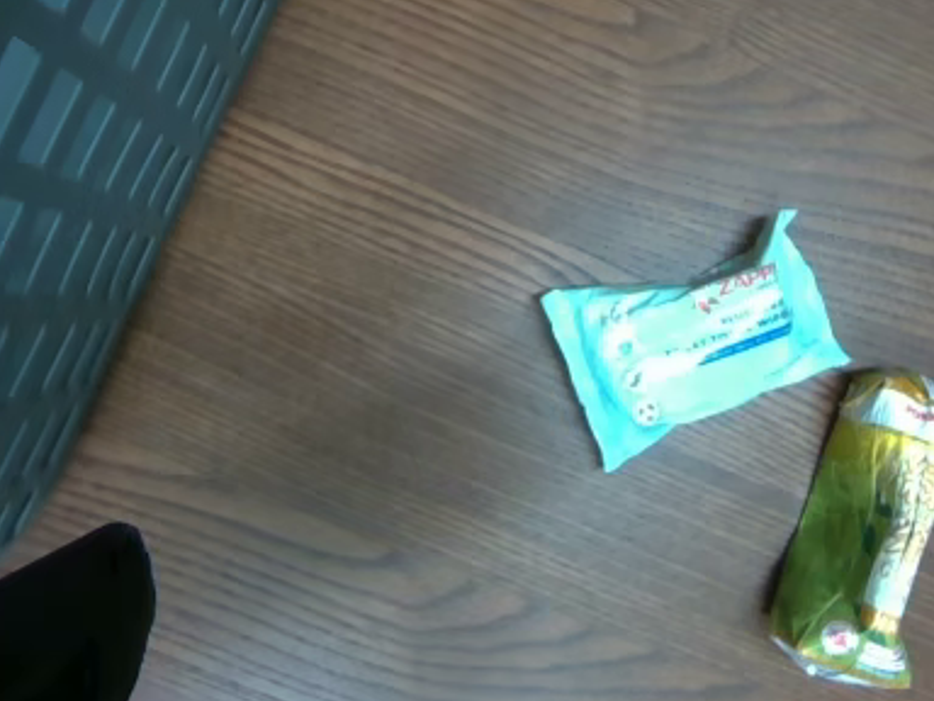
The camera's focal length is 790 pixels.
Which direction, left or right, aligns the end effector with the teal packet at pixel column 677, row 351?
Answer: Right.
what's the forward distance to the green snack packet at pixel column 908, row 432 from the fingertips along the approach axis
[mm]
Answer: Around 210 mm.
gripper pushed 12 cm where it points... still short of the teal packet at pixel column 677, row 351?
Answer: Yes.
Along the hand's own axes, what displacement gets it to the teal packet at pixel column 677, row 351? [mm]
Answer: 55 mm right, 106 mm down, 232 mm forward.
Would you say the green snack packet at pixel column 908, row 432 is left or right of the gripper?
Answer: Right.
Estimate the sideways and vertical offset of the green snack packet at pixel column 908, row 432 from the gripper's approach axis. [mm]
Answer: 154 mm right, 133 mm down.
